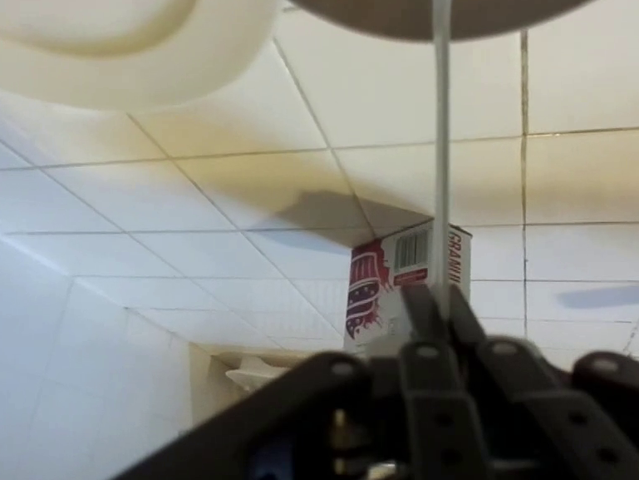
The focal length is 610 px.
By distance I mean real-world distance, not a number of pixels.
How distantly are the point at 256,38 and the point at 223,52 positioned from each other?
0.02 m

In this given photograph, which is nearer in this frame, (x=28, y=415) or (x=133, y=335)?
(x=28, y=415)

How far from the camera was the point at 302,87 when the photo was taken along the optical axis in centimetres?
32.3

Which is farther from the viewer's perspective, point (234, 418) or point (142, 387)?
point (142, 387)

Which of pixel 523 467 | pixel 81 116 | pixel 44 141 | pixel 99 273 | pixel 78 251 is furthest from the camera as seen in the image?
pixel 99 273

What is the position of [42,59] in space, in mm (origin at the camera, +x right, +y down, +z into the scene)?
(-133, -87, 297)

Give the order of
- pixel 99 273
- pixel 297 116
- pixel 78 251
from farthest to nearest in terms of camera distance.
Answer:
pixel 99 273 > pixel 78 251 > pixel 297 116

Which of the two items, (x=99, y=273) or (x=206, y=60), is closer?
(x=206, y=60)

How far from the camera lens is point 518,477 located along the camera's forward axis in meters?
0.09

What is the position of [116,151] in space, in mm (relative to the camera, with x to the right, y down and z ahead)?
(-136, -59, 412)

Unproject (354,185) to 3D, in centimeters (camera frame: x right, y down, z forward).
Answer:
(2.3, -3.7, 41.0)

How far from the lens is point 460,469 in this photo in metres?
0.08

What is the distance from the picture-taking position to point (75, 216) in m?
0.53

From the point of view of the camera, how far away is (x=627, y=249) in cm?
44.6

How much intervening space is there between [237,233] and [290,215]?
0.07 meters

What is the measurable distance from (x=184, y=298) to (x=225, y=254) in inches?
6.57

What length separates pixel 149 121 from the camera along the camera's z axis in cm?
37.3

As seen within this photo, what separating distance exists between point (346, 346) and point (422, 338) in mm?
337

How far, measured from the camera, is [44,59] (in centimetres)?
29.7

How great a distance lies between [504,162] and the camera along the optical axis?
36.2 centimetres

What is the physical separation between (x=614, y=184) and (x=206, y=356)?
736 millimetres

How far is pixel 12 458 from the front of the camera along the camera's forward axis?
597 millimetres

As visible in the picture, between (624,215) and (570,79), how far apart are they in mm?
149
